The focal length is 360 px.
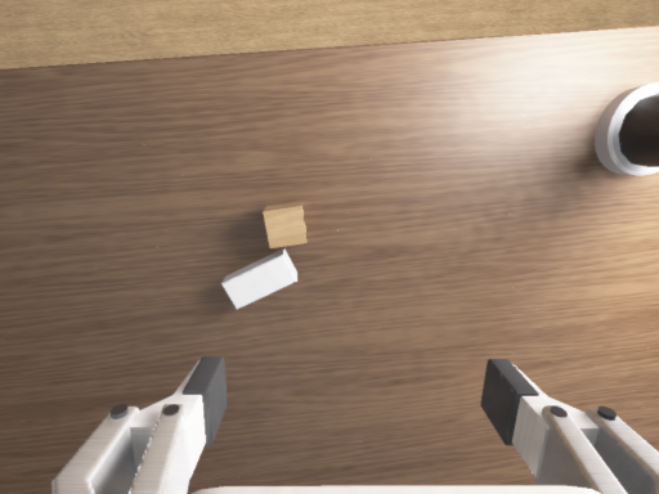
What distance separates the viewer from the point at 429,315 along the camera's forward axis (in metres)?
0.42

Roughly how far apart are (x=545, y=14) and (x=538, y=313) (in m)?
1.24

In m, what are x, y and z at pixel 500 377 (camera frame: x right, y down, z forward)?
(0.061, 0.047, 0.128)

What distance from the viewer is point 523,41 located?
34.9cm

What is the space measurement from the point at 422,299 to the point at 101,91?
0.39m

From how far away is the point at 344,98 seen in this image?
0.35 metres

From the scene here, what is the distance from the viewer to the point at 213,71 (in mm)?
336

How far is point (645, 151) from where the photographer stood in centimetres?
33.6

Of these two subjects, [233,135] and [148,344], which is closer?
[233,135]

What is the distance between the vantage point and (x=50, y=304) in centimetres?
38.2

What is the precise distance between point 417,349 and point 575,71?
339 millimetres

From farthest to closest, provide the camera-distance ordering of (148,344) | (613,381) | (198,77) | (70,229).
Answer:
(613,381) → (148,344) → (70,229) → (198,77)

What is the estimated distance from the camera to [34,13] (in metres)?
1.08

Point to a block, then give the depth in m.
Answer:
(260,278), 0.363 m

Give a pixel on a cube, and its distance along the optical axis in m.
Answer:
[285, 224], 0.341 m

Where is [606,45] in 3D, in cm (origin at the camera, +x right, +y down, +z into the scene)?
(27.7, -20.1, 35.6)

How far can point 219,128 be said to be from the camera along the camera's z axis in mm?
349

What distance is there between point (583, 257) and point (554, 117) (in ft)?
0.54

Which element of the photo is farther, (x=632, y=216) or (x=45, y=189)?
(x=632, y=216)
